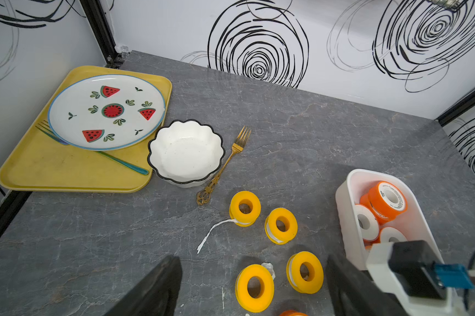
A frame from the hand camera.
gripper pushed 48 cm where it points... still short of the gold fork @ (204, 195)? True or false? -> false
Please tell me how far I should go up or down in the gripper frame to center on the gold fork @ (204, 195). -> down 13.6 cm
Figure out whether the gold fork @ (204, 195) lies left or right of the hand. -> left
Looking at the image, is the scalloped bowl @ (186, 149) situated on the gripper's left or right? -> left
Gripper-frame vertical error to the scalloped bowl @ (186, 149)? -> down 7.6 cm
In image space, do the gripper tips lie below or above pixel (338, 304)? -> above
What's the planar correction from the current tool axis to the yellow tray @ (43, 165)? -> left 36.8 cm / down 6.9 cm
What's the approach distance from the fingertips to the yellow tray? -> ~22.0 cm
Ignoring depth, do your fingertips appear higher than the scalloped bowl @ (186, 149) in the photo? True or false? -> false
